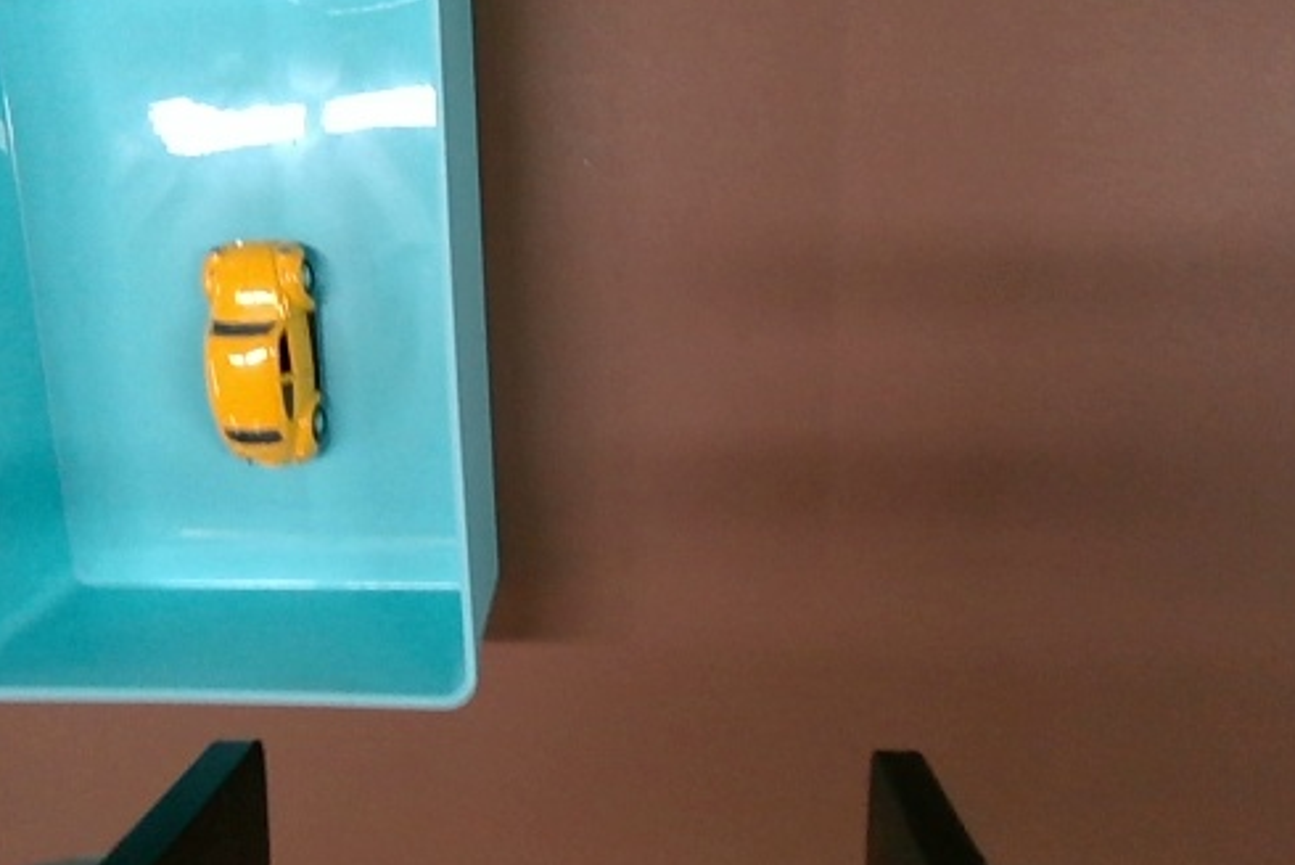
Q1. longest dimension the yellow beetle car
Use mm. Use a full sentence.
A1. Measured end to end, the yellow beetle car is approximately 104 mm.

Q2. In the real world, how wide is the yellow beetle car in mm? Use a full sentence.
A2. A grasp on the yellow beetle car requires a jaw opening of about 48 mm.

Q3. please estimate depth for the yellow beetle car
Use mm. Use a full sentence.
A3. The distance between the camera and the yellow beetle car comes out to 462 mm.

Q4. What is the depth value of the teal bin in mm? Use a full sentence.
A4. The camera is separated from the teal bin by 467 mm.

